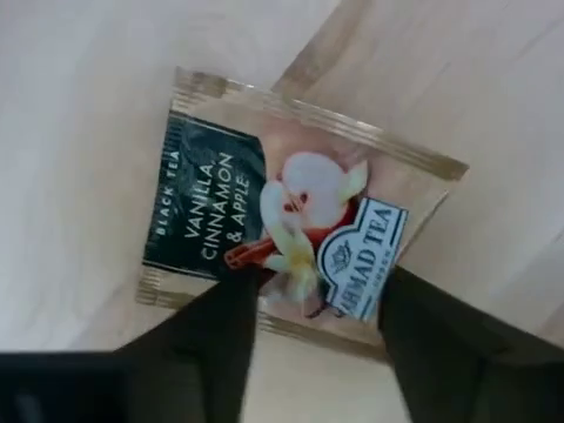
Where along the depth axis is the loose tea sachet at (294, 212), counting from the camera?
The z-distance from the camera to the loose tea sachet at (294, 212) is 8 centimetres.
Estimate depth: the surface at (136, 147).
From the lens, the surface at (136, 147) is about 8 centimetres away.
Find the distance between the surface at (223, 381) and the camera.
In this image, the depth of the surface at (223, 381) is roughly 7 centimetres.
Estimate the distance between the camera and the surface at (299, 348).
Along the camera's viewing axis, the surface at (299, 348) is 9 centimetres out.
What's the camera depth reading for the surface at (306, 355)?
The image puts the surface at (306, 355) at a depth of 9 centimetres.
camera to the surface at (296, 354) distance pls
The surface at (296, 354) is at a depth of 9 centimetres.
